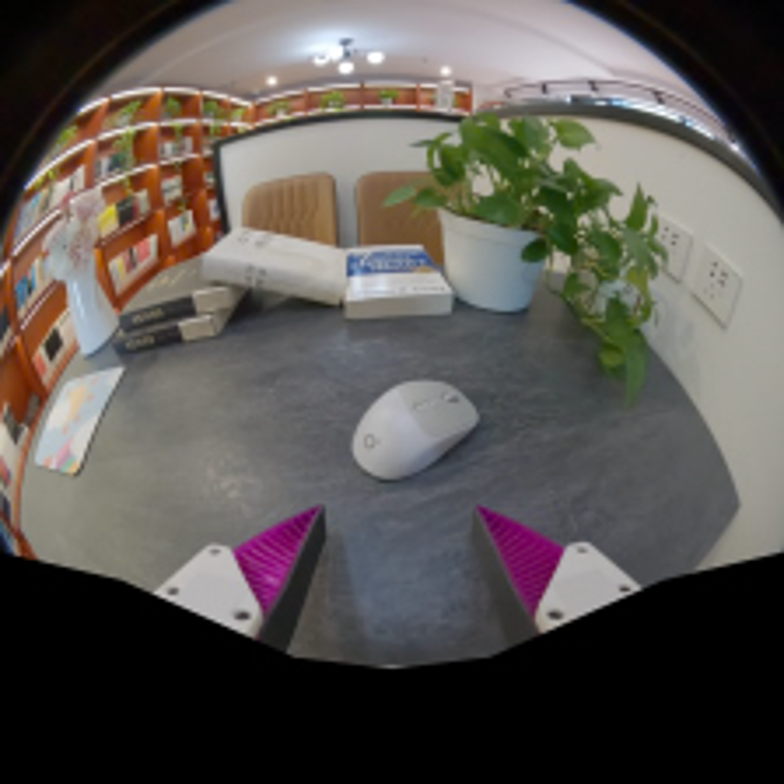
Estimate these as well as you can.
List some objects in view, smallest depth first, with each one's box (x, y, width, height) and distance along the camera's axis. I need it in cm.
1. white computer mouse: [354, 382, 126, 98]; 21.6 cm
2. potted green plant: [385, 112, 280, 290]; 24.3 cm
3. gray book: [119, 256, 129, 76]; 35.4 cm
4. white vase: [438, 210, 104, 102]; 35.4 cm
5. white book: [203, 228, 143, 76]; 38.7 cm
6. white book: [343, 245, 112, 73]; 40.3 cm
7. brown chair: [357, 172, 87, 90]; 88.6 cm
8. brown chair: [242, 172, 94, 73]; 103.0 cm

